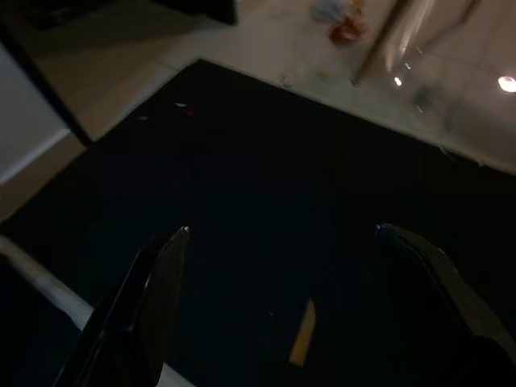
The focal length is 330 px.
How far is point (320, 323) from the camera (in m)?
0.740
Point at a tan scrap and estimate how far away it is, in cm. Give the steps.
Pixel: (303, 342)
Edge pixels: (295, 365), (314, 307)
Apparent size = √((314 − 295)² + (365 − 307)²) = 61 px
Physical size ≈ 12.8 cm
Distance = focal length × physical size ÷ apparent size = 330 × 12.8 ÷ 61 = 69.2 cm
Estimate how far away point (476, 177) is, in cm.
90.7
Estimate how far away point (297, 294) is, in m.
0.774
